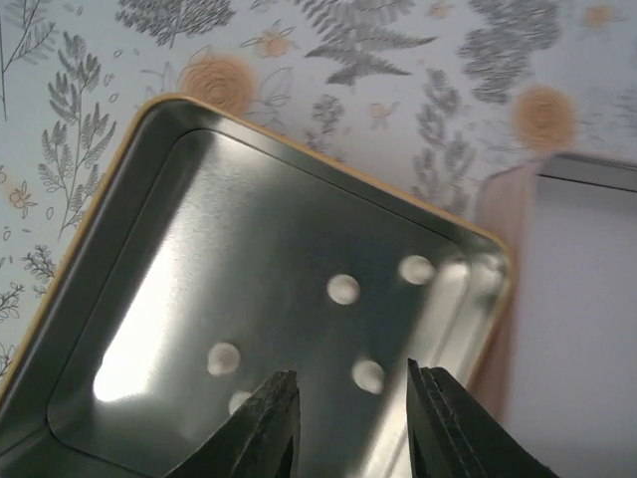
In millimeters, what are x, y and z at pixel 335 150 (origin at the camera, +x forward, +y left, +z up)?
(245, -10, 50)

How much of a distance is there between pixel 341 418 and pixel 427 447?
17.2 cm

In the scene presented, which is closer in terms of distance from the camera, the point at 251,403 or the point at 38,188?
the point at 251,403

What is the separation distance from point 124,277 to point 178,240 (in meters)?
0.033

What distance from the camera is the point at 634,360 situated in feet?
0.821

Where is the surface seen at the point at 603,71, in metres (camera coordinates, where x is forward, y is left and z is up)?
(0.256, -0.181, 0.107)

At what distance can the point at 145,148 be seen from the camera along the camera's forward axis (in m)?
0.200

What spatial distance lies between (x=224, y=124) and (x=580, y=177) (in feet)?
0.658

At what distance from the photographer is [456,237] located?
226 mm

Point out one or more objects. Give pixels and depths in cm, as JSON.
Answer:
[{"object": "gold-rimmed tin", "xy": [107, 190], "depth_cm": 18.5}]

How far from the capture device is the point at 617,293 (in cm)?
25.2

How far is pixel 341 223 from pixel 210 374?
0.355 ft

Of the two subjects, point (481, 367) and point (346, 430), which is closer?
point (481, 367)

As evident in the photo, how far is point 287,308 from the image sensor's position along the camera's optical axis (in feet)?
0.775

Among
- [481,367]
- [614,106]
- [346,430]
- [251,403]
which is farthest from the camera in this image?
[614,106]

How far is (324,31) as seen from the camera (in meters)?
0.248

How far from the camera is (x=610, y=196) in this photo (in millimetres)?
253

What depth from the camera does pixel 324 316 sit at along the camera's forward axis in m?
0.237
